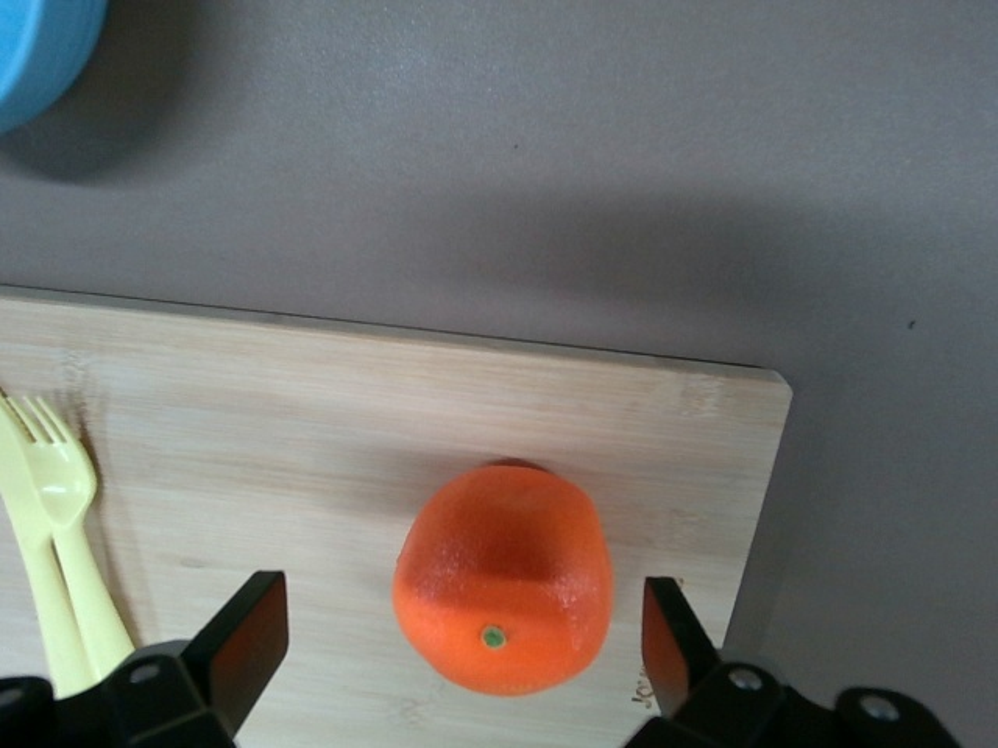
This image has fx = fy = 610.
From the fingertips, the distance to the wooden board @ column 314, row 423 comes to 9.7 cm.
